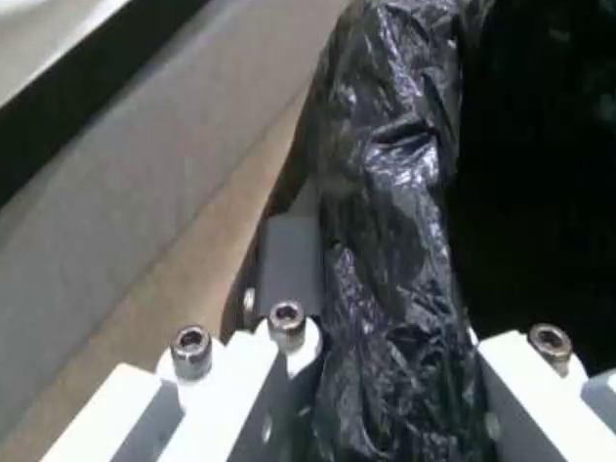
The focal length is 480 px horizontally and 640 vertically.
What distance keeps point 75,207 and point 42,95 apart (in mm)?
91

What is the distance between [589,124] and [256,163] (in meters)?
0.494

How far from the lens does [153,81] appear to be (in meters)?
0.444

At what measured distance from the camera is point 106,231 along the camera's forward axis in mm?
456

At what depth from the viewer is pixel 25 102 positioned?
326 mm

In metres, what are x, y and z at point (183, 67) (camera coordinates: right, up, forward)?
(-0.126, 0.123, 0.475)

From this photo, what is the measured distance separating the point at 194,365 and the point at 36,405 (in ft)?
1.453

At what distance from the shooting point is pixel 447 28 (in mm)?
119

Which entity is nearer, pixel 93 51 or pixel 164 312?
pixel 93 51

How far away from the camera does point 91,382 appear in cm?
47.2

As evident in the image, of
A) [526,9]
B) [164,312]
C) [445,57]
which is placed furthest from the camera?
[164,312]

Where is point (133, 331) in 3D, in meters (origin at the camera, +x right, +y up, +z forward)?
(-0.184, -0.079, 0.503)

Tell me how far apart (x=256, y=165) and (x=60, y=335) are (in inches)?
11.50

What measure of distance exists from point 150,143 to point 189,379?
0.407m

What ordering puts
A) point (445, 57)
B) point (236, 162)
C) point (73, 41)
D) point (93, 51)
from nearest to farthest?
point (445, 57) < point (73, 41) < point (93, 51) < point (236, 162)

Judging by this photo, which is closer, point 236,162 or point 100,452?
point 100,452

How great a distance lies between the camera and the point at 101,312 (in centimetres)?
49.2

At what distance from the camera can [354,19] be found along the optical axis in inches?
4.81

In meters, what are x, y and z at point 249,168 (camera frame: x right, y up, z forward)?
(-0.079, 0.063, 0.641)

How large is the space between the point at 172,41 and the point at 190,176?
0.124 meters

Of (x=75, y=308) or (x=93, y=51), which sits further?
(x=75, y=308)

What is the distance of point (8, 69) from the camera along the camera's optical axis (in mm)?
259

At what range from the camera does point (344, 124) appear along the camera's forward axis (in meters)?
0.114
